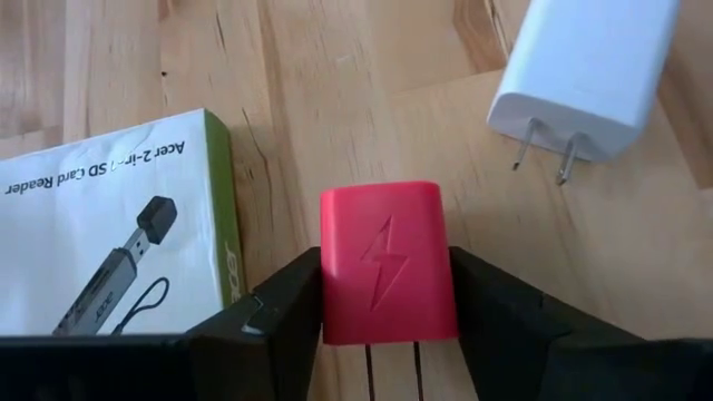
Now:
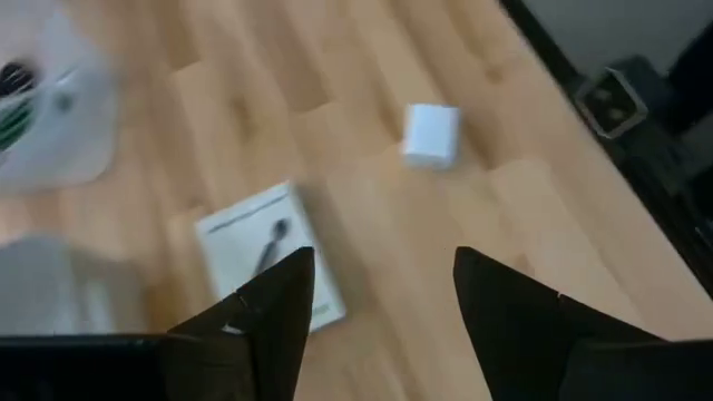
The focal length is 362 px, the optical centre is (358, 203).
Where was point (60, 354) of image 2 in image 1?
on the gripper
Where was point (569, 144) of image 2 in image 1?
out of view
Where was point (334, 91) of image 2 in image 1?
out of view
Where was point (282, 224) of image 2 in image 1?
[162, 211]
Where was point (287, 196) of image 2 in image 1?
[193, 145]
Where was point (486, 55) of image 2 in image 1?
out of view
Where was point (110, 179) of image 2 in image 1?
out of view
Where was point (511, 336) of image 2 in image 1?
on the gripper
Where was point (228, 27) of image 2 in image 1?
out of view
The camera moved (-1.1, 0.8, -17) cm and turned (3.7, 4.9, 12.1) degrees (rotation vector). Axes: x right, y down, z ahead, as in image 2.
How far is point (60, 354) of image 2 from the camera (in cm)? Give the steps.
In image 1: it moves with the camera, so can't triangulate
Estimated depth ~ 3.3 cm
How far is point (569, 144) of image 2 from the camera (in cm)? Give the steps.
In image 1: out of view, so can't triangulate
Estimated depth ~ 30.2 cm
